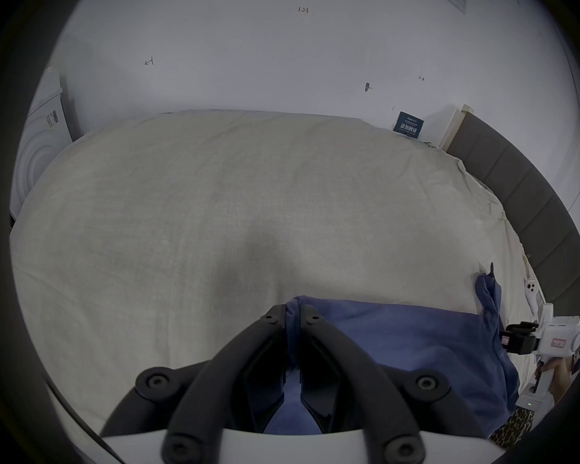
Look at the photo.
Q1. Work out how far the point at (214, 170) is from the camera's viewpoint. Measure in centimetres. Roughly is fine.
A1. 34

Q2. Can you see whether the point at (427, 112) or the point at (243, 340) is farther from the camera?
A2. point at (427, 112)

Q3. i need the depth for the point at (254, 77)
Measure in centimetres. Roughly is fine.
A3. 58

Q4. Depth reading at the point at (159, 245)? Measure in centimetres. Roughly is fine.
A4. 22

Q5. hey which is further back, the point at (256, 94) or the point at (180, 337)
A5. point at (256, 94)

